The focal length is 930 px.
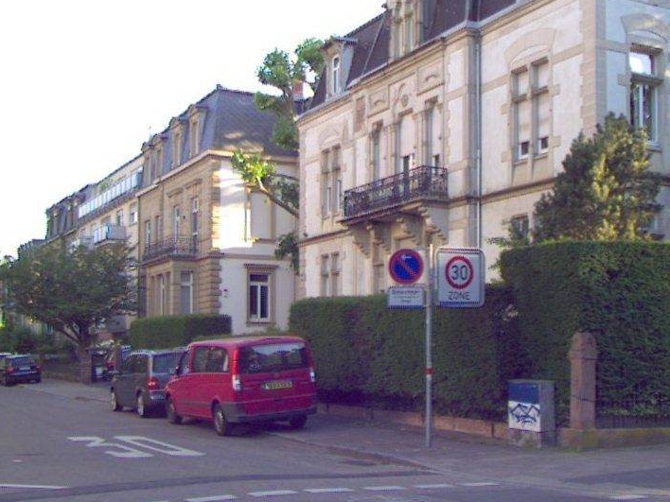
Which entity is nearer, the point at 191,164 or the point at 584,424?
the point at 584,424

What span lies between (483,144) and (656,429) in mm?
12980

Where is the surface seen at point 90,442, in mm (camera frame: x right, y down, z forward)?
(-4259, 3215, 15938)

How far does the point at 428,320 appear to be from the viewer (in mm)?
17099

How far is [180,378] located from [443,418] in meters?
6.04

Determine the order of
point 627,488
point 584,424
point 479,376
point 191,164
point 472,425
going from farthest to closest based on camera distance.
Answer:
point 191,164 > point 472,425 > point 479,376 > point 584,424 > point 627,488

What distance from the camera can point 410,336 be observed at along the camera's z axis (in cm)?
1769

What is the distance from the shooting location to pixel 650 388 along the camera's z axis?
1534 centimetres

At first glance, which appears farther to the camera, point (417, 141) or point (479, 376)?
point (417, 141)

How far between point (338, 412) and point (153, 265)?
3000 centimetres

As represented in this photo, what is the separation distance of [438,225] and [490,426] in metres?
11.8

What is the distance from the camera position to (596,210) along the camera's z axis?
59.0ft

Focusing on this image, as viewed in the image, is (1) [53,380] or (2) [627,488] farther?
(1) [53,380]

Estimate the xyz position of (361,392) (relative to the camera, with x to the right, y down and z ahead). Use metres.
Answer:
(0.59, 3.00, 20.35)

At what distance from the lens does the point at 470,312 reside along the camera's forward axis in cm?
1593

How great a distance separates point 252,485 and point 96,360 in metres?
36.3

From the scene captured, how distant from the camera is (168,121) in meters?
51.8

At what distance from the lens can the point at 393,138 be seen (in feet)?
101

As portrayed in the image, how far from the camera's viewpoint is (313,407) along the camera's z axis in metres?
18.6

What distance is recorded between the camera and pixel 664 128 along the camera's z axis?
80.1 feet

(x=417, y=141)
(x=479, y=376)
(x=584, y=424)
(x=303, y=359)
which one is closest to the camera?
(x=584, y=424)

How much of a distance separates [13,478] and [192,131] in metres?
37.9

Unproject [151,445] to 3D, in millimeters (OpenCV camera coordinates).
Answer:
(-3138, 3205, 15661)
